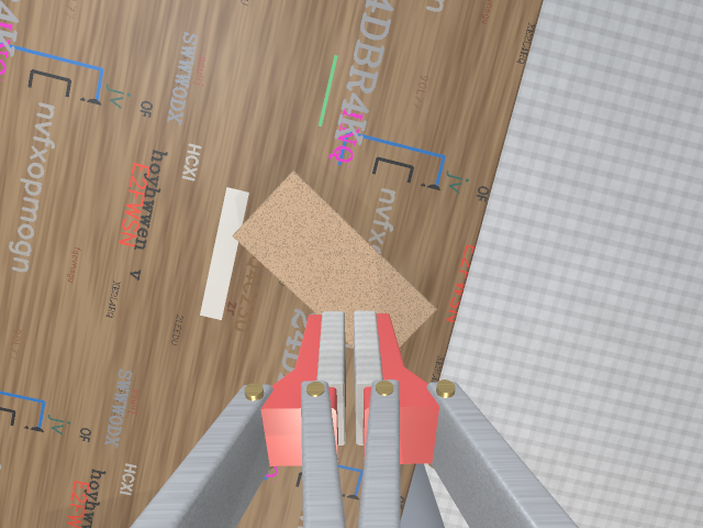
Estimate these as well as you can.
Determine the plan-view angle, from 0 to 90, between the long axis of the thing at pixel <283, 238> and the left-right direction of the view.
44 degrees

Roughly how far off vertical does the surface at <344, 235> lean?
90 degrees

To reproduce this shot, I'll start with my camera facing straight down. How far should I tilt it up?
6 degrees

